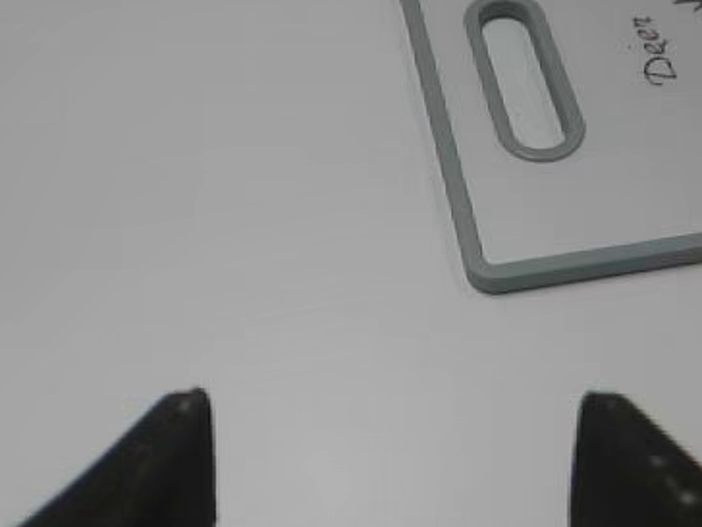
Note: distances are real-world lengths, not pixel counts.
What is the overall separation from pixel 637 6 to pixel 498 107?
0.10 m

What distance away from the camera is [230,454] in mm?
362

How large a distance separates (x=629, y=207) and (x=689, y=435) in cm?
9.9

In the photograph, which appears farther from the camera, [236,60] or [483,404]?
[236,60]

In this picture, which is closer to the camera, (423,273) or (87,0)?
(423,273)

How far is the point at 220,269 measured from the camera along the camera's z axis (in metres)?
0.41

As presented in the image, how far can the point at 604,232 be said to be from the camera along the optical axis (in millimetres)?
392

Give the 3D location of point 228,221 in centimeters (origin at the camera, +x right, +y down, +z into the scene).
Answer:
(-5.4, -1.9, 42.1)

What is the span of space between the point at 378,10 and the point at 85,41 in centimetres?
15.3

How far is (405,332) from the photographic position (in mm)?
383

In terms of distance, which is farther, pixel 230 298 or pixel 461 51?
pixel 461 51

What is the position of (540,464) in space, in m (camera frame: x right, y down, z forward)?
(0.069, 0.073, 0.349)

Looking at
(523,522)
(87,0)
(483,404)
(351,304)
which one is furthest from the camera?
(87,0)

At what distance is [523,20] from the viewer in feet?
1.54

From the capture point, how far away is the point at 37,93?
0.47 metres

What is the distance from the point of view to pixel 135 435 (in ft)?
0.35

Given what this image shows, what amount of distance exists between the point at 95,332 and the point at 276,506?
0.357ft

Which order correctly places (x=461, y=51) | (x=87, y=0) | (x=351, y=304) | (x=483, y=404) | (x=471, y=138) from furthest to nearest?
(x=87, y=0), (x=461, y=51), (x=471, y=138), (x=351, y=304), (x=483, y=404)

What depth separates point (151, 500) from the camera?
0.10m

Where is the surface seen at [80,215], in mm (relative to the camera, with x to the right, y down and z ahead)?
(-122, -22, 431)

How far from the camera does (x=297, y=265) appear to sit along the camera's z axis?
40.5 centimetres

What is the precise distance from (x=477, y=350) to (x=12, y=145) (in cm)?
24.5

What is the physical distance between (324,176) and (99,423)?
0.14 meters
